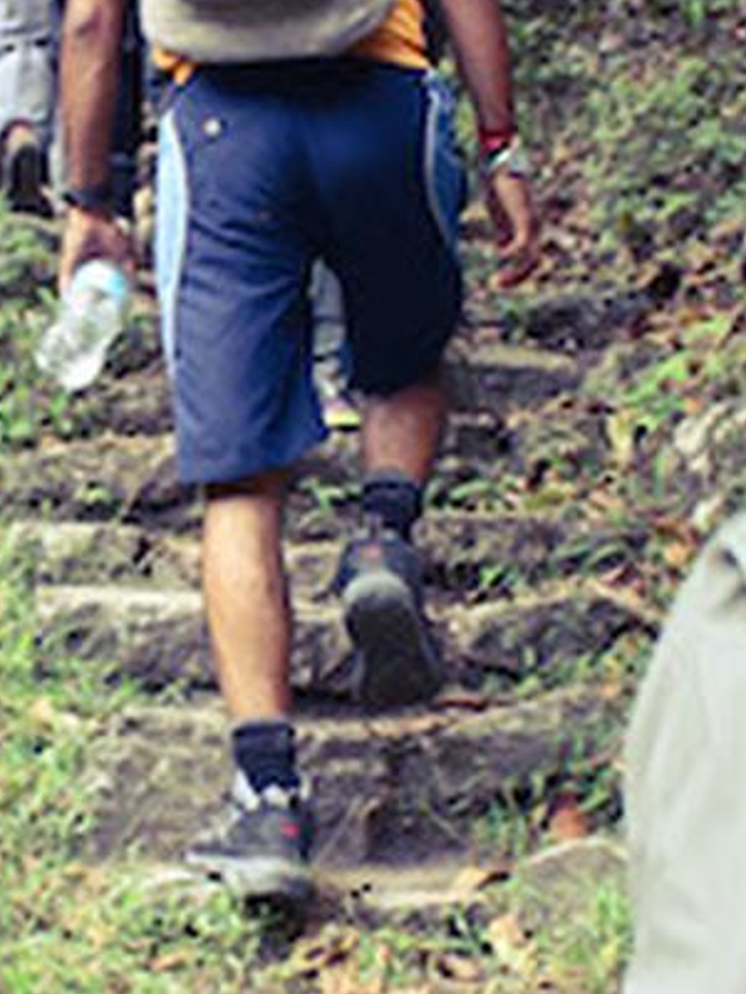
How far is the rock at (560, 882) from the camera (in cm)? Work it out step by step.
Endpoints: (510, 882), (625, 881)
True span ≈ 20.9 cm
Span in pixels = sqrt((625 - 510)^2 + (882 - 881)^2) = 115 px
Focal length ≈ 2570 px
Depth = focal length * true span / span in pixels = 2570 * 20.9 / 115 = 467.1 cm
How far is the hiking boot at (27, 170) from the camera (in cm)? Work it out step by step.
Endpoints: (21, 123), (26, 214)
True span ≈ 27.7 cm
Span in pixels = sqrt((26 - 21)^2 + (214 - 123)^2) = 91 px
Depth = focal length * true span / span in pixels = 2570 * 27.7 / 91 = 782.3 cm
